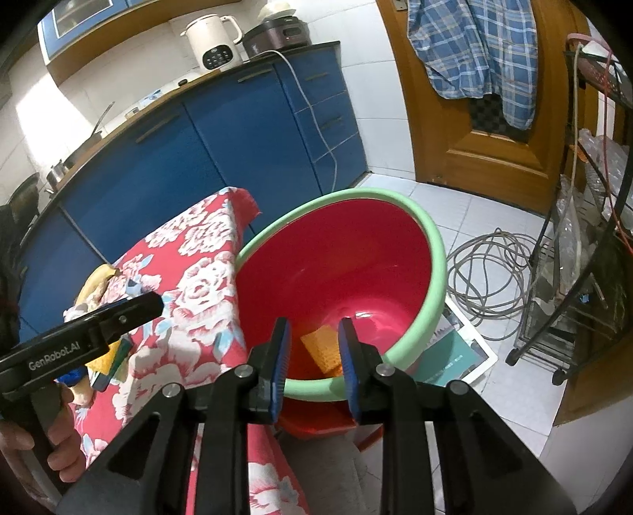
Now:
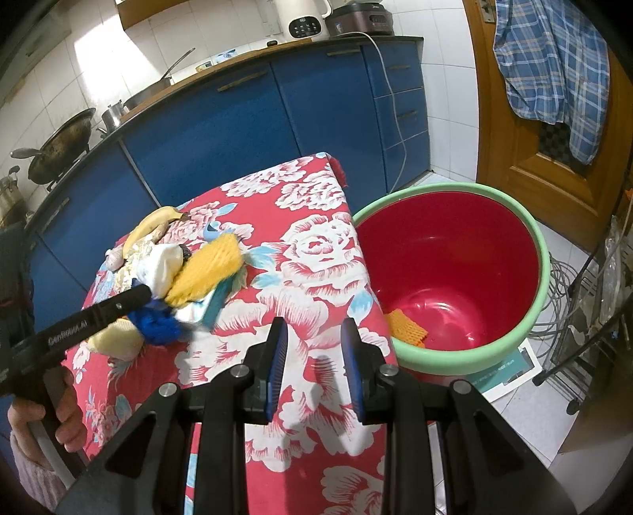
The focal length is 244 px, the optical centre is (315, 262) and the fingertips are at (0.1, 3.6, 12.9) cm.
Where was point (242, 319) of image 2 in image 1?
[148, 363]
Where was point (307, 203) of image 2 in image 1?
[200, 246]
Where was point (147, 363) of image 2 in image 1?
[97, 406]
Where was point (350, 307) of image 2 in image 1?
[215, 345]
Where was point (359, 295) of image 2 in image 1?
[222, 333]
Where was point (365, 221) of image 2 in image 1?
[255, 252]
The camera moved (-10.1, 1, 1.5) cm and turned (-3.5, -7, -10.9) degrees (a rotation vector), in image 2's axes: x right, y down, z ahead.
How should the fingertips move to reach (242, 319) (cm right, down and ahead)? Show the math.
Match in image 1: (148, 363)
Lens distortion: too large to triangulate
Depth by eye ≈ 20.8 cm
Right of the camera ≈ -6.5 cm
Down from the camera ≈ 5.1 cm
From the fingertips = (right, down, depth) - fingertips = (-6.5, 5.1, 20.8) - (0.1, 3.6, 12.9) = (-6.6, 1.5, 7.9) cm
Between the fingers? no
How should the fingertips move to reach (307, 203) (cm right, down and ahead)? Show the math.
Match in image 1: (200, 246)
Lens distortion: too large to triangulate
Depth by eye ≈ 31.0 cm
Right of the camera ≈ -1.0 cm
Down from the camera ≈ -7.7 cm
From the fingertips = (right, down, depth) - fingertips = (-1.0, -7.7, 31.0) - (0.1, 3.6, 12.9) = (-1.1, -11.3, 18.1) cm
Between the fingers? no
